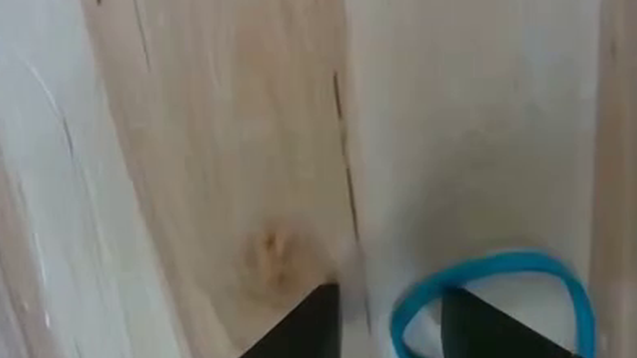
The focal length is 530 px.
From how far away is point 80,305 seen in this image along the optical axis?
0.341 ft

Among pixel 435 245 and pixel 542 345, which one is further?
pixel 435 245

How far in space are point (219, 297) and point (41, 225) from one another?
35mm

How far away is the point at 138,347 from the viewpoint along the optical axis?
0.107 meters

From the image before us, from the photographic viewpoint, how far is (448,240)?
9.9 centimetres

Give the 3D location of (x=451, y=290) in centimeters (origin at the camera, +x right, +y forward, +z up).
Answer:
(2.6, 10.0, -2.2)

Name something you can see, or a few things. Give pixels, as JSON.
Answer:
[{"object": "small blue rubber band", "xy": [524, 263]}]

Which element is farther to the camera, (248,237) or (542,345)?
(248,237)

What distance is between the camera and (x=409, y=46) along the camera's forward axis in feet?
0.288

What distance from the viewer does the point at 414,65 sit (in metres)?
0.089

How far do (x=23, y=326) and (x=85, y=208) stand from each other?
0.100ft

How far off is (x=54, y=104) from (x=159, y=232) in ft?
0.092

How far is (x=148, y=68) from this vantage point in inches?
3.53

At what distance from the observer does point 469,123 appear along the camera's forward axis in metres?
0.092

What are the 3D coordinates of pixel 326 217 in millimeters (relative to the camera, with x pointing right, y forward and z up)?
(2, 98, -7)

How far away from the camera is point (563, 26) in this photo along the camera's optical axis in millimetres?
87
